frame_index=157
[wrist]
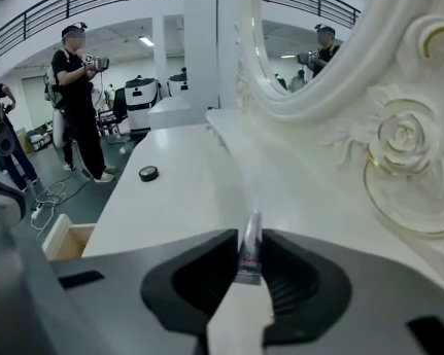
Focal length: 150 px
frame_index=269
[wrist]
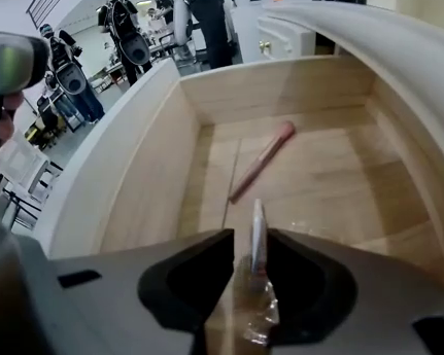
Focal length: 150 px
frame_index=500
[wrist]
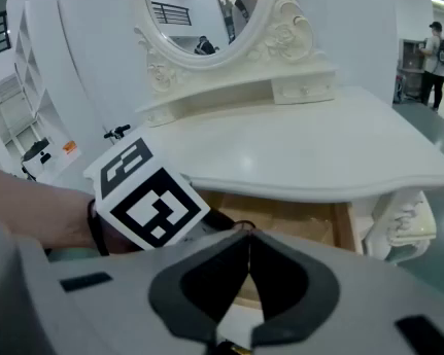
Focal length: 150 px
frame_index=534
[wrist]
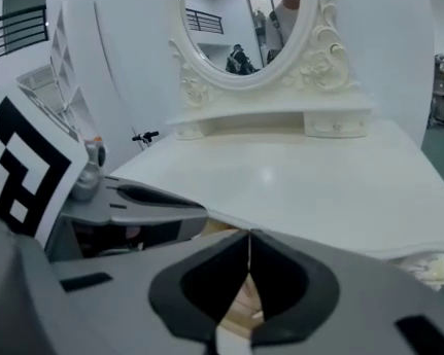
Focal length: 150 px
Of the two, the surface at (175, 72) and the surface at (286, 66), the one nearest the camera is the surface at (286, 66).
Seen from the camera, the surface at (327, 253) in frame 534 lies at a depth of 6.5 cm.
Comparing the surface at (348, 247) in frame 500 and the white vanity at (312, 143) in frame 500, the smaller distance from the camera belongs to the surface at (348, 247) in frame 500.
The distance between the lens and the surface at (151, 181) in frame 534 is 44.6 cm.
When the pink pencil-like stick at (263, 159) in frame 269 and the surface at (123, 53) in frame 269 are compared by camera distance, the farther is the surface at (123, 53) in frame 269.
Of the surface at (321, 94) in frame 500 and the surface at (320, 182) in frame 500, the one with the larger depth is the surface at (321, 94) in frame 500.
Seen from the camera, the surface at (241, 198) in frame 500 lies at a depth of 37.2 cm.
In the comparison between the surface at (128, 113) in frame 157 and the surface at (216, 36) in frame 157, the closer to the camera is the surface at (216, 36) in frame 157.
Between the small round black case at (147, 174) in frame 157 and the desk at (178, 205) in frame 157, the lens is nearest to the desk.
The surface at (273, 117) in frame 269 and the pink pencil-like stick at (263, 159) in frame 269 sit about 7.0 cm from each other.
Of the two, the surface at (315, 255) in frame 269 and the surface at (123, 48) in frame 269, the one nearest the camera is the surface at (315, 255) in frame 269.
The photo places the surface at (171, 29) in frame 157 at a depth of 276.0 cm.
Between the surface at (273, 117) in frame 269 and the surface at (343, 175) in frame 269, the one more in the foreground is the surface at (343, 175) in frame 269.
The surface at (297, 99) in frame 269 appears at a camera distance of 16.2 cm.
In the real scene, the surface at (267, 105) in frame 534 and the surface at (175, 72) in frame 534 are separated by 50.1 cm, point to point.
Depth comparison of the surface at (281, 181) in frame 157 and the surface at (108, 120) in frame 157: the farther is the surface at (108, 120) in frame 157.
